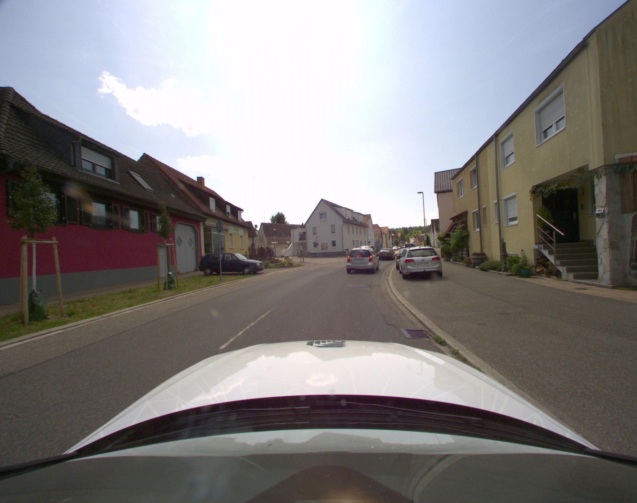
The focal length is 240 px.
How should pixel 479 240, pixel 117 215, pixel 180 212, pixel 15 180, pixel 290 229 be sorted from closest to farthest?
pixel 15 180 < pixel 117 215 < pixel 479 240 < pixel 180 212 < pixel 290 229

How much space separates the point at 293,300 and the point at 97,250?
9.98 metres

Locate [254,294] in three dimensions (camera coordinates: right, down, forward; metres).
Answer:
(-2.36, 1.52, 8.24)

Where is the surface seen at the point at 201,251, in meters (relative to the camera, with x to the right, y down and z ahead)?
(-10.24, 0.12, 20.10)

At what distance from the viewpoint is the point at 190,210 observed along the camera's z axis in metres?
18.3

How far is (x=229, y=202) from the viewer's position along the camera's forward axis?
86.7 feet

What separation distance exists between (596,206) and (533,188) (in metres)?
3.00

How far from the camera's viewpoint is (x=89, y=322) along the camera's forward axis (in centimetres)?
536

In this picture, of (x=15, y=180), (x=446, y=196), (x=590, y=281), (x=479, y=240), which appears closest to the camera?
(x=590, y=281)

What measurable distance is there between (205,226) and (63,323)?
16.9m

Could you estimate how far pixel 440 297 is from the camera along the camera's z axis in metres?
6.88

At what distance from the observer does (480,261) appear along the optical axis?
1305cm

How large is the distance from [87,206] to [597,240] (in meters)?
18.2

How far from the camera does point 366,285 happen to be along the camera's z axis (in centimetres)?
1001

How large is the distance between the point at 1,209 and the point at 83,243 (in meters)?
2.71

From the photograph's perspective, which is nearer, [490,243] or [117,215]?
[117,215]

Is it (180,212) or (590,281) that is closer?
(590,281)

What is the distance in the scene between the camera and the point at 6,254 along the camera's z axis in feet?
24.9

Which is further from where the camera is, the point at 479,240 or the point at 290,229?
the point at 290,229

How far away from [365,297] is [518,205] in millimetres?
8413

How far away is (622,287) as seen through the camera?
20.2 feet

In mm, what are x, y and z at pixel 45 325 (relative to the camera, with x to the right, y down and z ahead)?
(-5872, 1584, 5045)

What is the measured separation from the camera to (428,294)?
7429 millimetres
